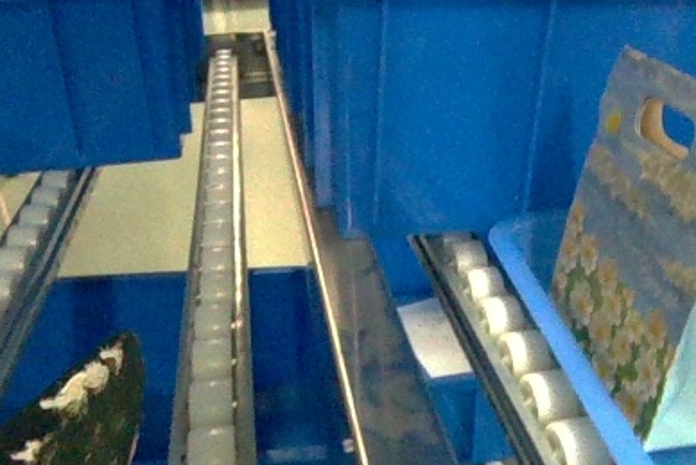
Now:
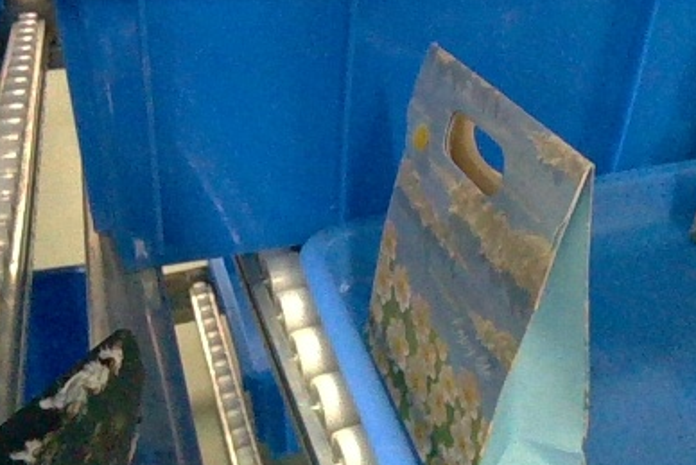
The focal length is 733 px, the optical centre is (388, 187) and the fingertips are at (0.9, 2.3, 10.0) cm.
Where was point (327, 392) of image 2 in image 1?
[516, 345]
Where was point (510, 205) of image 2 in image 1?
out of view
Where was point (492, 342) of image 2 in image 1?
[679, 278]
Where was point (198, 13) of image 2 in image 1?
[424, 22]
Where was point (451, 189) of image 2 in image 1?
[642, 160]
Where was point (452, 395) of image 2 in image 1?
[638, 334]
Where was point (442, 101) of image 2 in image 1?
[634, 90]
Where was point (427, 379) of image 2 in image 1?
[612, 327]
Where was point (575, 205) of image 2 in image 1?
out of view
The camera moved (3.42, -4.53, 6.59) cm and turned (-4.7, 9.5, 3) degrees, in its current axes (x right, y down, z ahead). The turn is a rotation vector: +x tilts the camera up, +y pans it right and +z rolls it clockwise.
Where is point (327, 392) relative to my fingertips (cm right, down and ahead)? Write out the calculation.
Match in image 1: (516, 345)
Lens distortion: small
With the camera's turn undone = (516, 345) rotated by (4.7, -9.5, -3) degrees = (399, 277)
Parallax in y = 277 - 392 = -115 px
Pixels from centre = 277 - 187 = 90 px
Depth = (focal length * move down - pixels from centre * move ahead) / parallax = (733 * (-4.53) - 90 * 6.59) / (-115) = (-3320.49 - 593.1) / (-115) = -3913.59 / (-115) = 34.0 cm
Right of the camera = (x - centre x) * depth / focal length = (327 - 388) * 34.0 / 733 = -2.8 cm
Down from the camera = (y - centre y) * depth / focal length = (392 - 187) * 34.0 / 733 = 9.5 cm
From the fingertips = (right, down, depth) - fingertips = (-2.8, 9.5, 34.0) - (0.9, 2.3, 10.0) = (-3.7, 7.2, 24.0) cm
Is that point where the fingertips would close? no
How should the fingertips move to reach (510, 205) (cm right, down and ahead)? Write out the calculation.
Match in image 1: out of view, so can't triangulate
Depth: about 24.2 cm
Right of the camera = (x - centre x) * depth / focal length = (510 - 388) * 24.2 / 733 = 4.0 cm
Down from the camera = (y - centre y) * depth / focal length = (205 - 187) * 24.2 / 733 = 0.6 cm
From the fingertips = (right, down, depth) - fingertips = (4.0, 0.6, 24.2) - (0.9, 2.3, 10.0) = (3.1, -1.7, 14.2) cm
Is that point where the fingertips would close? no
